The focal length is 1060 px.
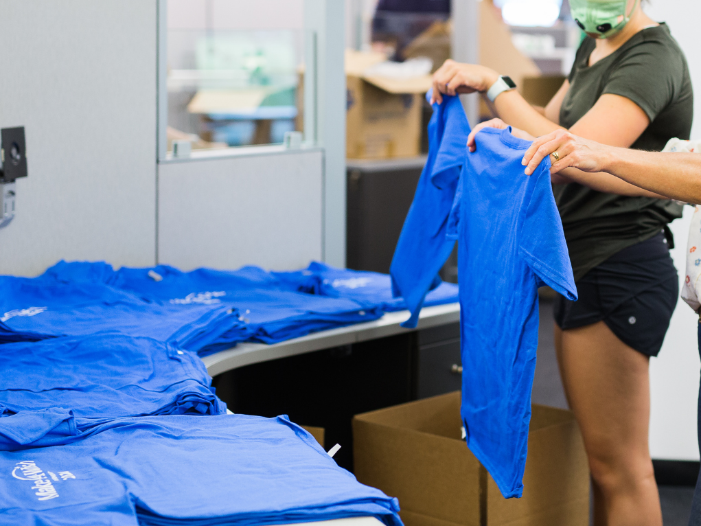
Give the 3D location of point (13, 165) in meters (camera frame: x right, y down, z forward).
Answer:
(-0.67, -0.20, 2.19)

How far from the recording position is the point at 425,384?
2449mm

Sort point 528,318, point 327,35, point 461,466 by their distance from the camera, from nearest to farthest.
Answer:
point 528,318
point 461,466
point 327,35

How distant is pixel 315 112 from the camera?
2.82m

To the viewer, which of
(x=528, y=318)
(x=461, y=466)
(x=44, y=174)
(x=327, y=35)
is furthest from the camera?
(x=327, y=35)

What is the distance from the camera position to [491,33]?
5166mm

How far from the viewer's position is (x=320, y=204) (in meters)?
2.80

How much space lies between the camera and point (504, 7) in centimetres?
985

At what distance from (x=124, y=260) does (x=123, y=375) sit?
32.6 inches

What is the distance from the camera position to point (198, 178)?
254 centimetres

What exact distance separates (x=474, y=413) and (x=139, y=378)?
20.6 inches

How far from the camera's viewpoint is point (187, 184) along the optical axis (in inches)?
99.6

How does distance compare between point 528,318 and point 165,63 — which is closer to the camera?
point 528,318

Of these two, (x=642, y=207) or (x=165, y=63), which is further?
(x=165, y=63)

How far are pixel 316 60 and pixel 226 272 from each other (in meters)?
0.71

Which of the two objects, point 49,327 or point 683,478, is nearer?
point 49,327

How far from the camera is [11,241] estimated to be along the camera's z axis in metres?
2.26

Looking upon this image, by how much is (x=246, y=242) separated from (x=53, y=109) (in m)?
0.57

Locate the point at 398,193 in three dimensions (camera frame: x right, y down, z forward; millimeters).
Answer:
(171, -247, 3741)

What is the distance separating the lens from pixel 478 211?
1.70 meters

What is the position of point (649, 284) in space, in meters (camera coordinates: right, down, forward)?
(0.50, 0.04, 1.74)

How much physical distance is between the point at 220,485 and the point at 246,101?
194 centimetres

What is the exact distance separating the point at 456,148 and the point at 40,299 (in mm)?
863
